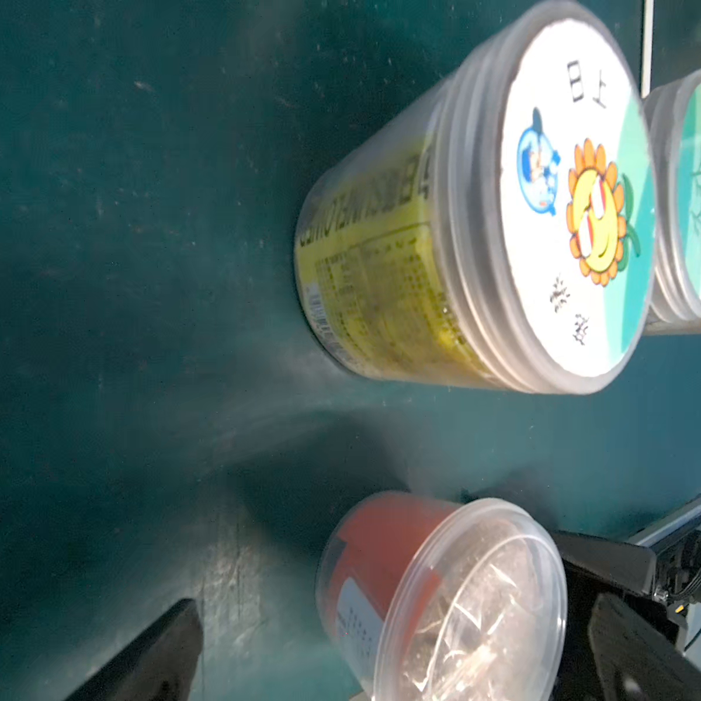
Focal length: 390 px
### Is the sunflower jar at (476, 254) less than 0.04 m away from the gripper tips or not? True or false?
False

